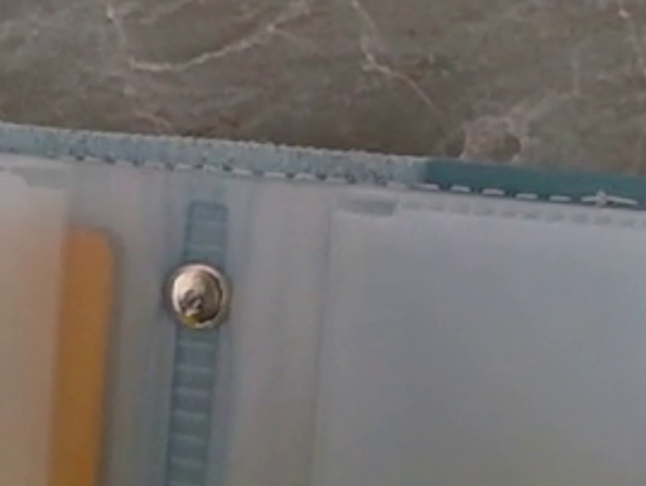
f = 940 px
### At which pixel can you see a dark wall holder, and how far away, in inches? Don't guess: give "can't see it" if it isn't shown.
can't see it

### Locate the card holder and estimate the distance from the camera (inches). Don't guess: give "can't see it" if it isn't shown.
(644,190), 3.7 in

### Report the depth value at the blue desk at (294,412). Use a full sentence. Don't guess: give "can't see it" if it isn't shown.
can't see it

